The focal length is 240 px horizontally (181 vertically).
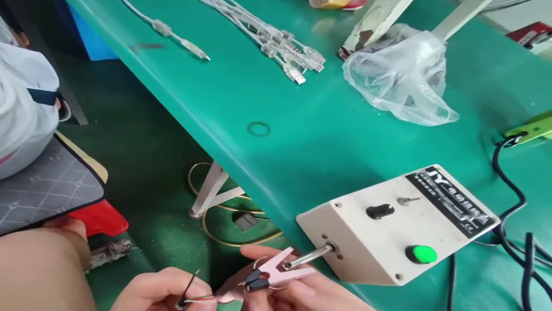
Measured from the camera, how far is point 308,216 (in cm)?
22.0

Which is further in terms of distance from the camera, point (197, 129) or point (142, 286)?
point (197, 129)

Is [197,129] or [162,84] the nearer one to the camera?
[197,129]

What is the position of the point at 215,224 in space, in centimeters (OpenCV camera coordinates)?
(-27.2, 41.2, 101.2)

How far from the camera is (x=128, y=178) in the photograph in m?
1.01

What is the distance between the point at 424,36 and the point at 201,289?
57.2 centimetres

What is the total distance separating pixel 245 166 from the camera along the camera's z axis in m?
0.26

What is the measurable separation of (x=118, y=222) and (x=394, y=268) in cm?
93.3

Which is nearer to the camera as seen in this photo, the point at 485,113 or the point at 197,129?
the point at 197,129

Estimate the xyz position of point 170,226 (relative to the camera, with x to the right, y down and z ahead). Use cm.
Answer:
(-43.2, 37.9, 88.2)

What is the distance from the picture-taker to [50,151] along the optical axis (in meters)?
0.45

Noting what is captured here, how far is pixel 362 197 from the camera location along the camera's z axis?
0.21 m

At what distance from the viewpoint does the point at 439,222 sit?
0.23 m

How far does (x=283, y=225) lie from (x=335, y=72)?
15.40 inches

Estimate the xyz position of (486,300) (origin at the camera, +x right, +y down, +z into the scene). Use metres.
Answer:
(0.222, 0.204, 0.260)

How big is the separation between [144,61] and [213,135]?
178 millimetres

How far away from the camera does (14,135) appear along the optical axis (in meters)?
0.32

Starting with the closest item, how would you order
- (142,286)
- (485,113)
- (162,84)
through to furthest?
(142,286), (162,84), (485,113)

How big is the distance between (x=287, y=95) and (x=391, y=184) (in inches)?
9.16

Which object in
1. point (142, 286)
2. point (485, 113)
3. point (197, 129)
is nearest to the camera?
point (142, 286)

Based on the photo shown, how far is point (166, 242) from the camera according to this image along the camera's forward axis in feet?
2.74

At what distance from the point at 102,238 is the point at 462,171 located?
0.98m

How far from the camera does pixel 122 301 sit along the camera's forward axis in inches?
4.60
